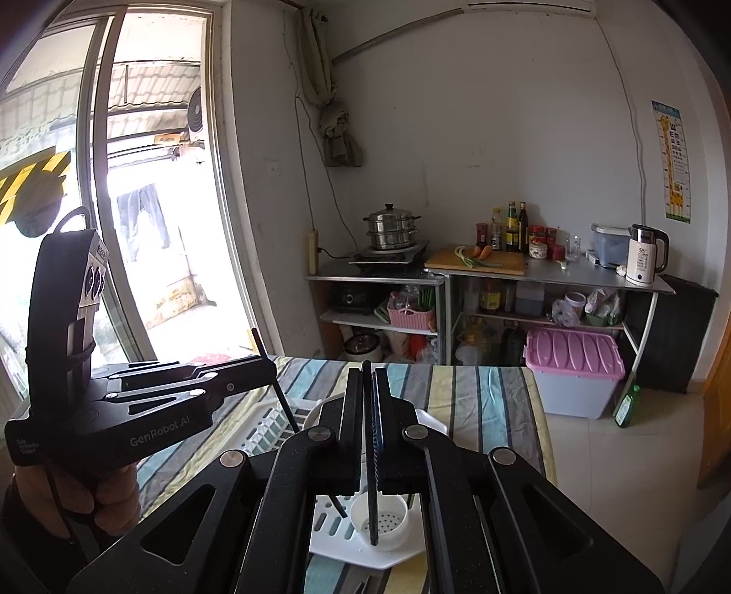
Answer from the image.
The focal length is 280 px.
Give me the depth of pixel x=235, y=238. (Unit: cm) approx. 119.5 cm
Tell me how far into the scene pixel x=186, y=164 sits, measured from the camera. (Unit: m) approx. 2.342 m
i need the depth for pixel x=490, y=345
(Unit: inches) approx. 57.8 in
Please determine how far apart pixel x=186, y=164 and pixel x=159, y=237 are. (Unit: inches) approx. 36.6 in
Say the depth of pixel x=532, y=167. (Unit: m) approx. 1.135 m
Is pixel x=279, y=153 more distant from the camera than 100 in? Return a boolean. false
